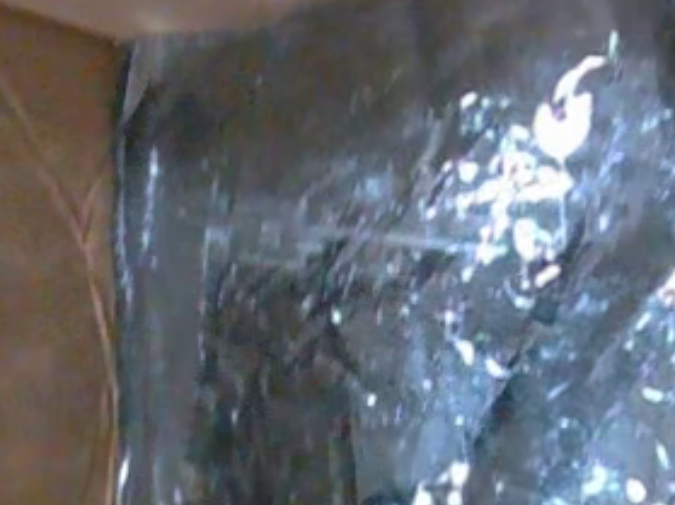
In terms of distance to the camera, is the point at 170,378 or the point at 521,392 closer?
the point at 521,392

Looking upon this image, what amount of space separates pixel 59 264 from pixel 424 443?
0.113 metres

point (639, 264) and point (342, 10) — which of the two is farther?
point (342, 10)

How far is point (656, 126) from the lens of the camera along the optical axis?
0.190 m

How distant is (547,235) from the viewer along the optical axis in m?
0.199

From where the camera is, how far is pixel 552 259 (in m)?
0.198

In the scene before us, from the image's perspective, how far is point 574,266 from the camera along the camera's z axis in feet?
0.644

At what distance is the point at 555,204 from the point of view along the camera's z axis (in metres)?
0.199

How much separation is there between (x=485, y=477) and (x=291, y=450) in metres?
0.051

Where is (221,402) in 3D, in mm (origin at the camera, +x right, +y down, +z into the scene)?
(-29, 38, 244)

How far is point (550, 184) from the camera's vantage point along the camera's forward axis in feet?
0.657

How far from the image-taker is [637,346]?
0.190 metres

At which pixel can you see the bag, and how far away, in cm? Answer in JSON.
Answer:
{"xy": [434, 455], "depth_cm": 21.0}

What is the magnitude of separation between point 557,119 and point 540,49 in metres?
0.017

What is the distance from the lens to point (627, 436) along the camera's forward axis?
0.189 meters

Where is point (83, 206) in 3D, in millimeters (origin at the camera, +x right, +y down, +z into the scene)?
(-70, -13, 266)

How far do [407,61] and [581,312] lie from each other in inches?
2.86
